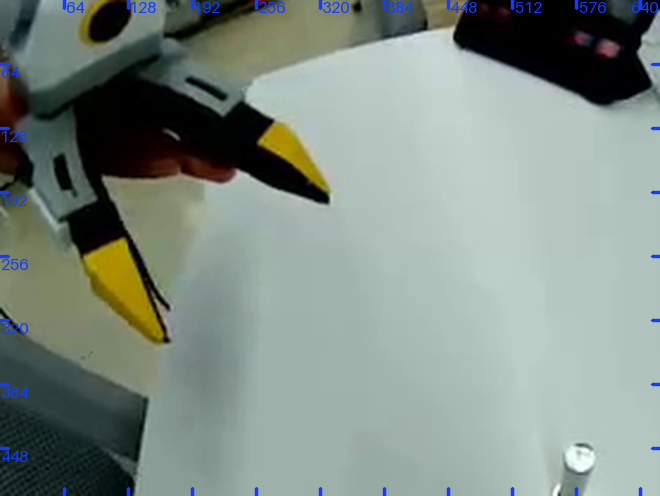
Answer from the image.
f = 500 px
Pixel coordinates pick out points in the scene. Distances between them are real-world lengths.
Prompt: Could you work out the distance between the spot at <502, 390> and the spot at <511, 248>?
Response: Approx. 10.1 cm.

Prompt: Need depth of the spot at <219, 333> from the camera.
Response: Approx. 33.2 cm.

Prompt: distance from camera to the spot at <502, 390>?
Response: Approx. 23.5 cm.

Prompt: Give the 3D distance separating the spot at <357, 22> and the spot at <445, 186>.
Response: Approx. 288.2 cm.

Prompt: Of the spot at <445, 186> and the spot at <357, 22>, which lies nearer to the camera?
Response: The spot at <445, 186>.

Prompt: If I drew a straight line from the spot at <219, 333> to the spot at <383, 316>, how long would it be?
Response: Approx. 11.6 cm.

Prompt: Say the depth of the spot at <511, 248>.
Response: Approx. 29.9 cm.

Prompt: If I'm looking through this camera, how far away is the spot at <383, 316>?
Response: Approx. 29.4 cm.

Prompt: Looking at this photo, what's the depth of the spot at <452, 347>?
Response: Approx. 26.3 cm.

